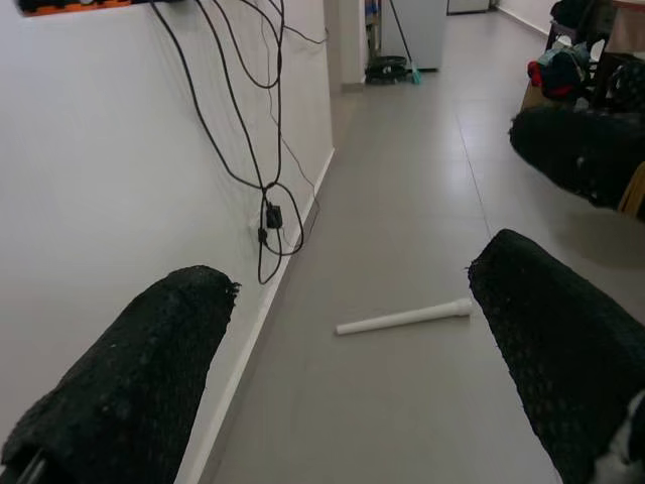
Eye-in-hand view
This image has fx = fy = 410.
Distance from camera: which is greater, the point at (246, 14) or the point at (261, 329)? The point at (261, 329)
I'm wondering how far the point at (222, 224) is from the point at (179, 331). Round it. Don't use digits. Seventy-eight centimetres
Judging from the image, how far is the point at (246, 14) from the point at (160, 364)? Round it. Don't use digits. Ninety-eight centimetres
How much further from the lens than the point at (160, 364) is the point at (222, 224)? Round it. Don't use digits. Seventy-seven centimetres
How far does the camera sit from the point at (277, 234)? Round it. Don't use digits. One hundred sixteen centimetres
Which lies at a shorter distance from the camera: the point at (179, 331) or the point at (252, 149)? The point at (179, 331)
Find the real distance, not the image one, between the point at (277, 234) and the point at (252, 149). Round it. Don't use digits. Twenty-eight centimetres
